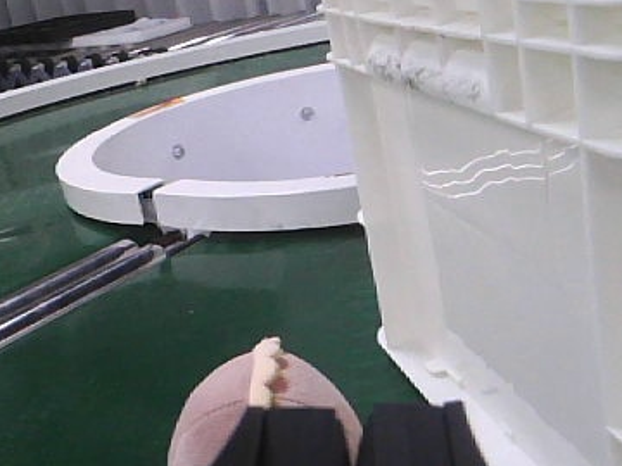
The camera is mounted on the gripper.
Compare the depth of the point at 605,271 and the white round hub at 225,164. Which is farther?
white round hub at 225,164
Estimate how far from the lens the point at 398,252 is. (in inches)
18.0
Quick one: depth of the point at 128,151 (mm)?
1084
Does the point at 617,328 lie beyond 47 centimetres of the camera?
no
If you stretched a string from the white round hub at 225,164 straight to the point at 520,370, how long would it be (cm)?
87.3
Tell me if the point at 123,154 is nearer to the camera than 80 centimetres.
no
